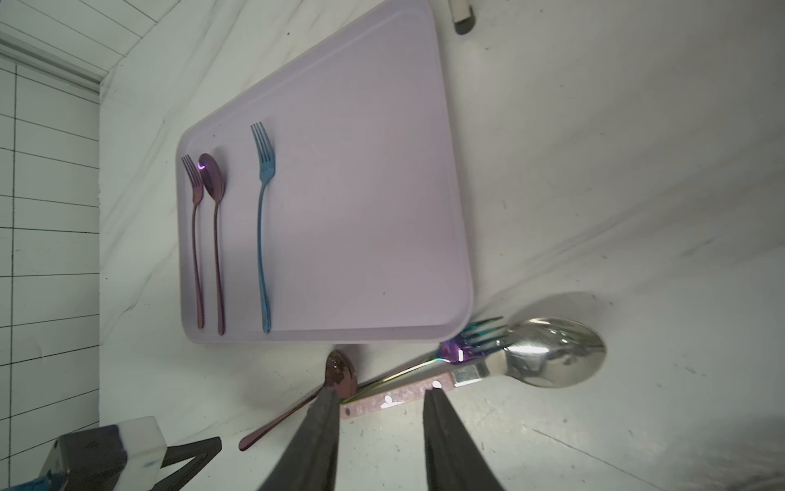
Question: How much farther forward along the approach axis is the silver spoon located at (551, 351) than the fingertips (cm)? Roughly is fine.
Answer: Something like 6 cm.

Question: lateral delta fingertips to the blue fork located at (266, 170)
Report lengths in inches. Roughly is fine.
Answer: Looks like 5 in left.

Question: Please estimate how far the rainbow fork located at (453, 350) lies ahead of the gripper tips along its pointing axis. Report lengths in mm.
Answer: The rainbow fork located at (453, 350) is 91 mm ahead.

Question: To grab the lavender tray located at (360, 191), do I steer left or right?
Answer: Hmm, left.

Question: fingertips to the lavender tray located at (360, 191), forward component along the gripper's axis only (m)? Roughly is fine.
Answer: Approx. 0.19 m.

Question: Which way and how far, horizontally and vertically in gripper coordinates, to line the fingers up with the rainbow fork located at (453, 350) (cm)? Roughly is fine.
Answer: The in-plane displacement from the gripper axis to the rainbow fork located at (453, 350) amounts to 5 cm right and 7 cm down.

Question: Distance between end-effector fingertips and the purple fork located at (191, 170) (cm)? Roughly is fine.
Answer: My estimate: 43 cm.

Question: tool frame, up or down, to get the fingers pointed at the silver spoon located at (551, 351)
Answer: In the gripper frame, the vertical direction toward the silver spoon located at (551, 351) is down.

